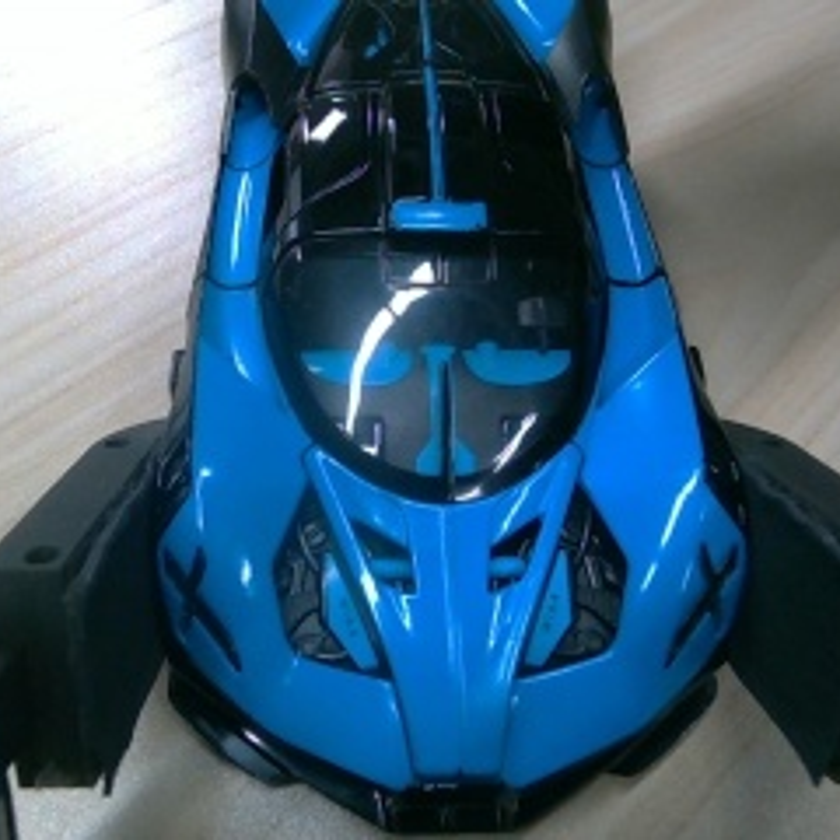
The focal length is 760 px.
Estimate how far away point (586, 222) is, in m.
0.091
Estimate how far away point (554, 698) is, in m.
0.072
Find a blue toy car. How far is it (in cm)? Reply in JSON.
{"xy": [449, 551], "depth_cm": 7.5}
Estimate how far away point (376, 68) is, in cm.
9.6
